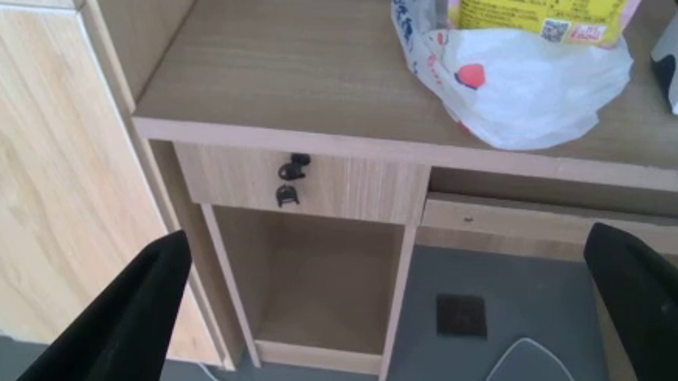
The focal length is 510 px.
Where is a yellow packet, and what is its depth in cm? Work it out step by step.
Position in the image: (577, 10)
Opposite edges: (449, 13), (633, 13)
Size in the image = 633 - 449 = 184 px
True size ≈ 16.0 cm
Distance from the camera = focal length × true size / size in the image = 510 × 16.0 / 184 = 44.3 cm
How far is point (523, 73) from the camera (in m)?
0.435
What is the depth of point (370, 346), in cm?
99.1
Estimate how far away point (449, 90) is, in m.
0.479
